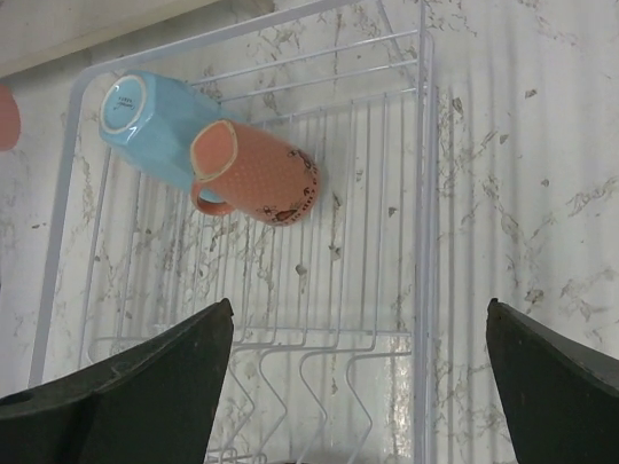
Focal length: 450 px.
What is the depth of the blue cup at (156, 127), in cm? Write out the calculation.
Physical size ≈ 7.3 cm
Edges: (132, 165), (185, 84)
Apparent size = √((185 − 132)² + (165 − 84)²) = 97 px
Depth = focal length × physical size / apparent size = 450 × 7.3 / 97 = 33.9 cm
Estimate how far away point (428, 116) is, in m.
0.365
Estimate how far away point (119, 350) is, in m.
0.460
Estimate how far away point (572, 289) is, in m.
0.305
